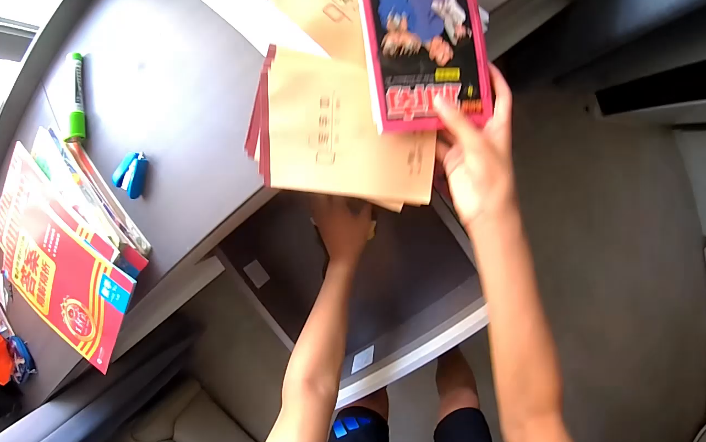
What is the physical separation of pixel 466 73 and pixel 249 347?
1.345 m

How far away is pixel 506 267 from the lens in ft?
0.954

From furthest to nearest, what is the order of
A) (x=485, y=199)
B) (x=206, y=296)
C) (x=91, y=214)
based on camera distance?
(x=206, y=296), (x=91, y=214), (x=485, y=199)

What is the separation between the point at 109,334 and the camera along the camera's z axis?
1.216ft

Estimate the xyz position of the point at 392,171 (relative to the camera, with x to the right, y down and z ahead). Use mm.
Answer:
(41, -51, 345)

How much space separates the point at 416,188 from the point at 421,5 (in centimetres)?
18.9

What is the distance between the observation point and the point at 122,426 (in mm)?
866

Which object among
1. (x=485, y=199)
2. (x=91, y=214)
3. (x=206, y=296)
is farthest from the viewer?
(x=206, y=296)

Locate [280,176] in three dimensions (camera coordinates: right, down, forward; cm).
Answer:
(-8.1, -5.0, 37.2)

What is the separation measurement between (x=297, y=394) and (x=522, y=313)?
0.911ft

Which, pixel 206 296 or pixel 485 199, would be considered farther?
pixel 206 296

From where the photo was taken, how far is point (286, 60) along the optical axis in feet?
1.035

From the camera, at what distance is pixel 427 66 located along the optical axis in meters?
0.300

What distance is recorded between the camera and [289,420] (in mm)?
338

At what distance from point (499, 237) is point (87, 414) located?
1112 millimetres

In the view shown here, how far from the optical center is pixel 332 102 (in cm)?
32.6

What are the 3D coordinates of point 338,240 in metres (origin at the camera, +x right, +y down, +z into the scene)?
(-0.024, 0.034, 0.585)

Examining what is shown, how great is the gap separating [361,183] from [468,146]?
0.120 m

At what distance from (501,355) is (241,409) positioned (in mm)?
1410

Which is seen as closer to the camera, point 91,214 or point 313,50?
point 313,50

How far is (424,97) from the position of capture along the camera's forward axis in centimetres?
31.0

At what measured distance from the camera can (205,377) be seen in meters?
1.338

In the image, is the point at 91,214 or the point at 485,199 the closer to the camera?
the point at 485,199
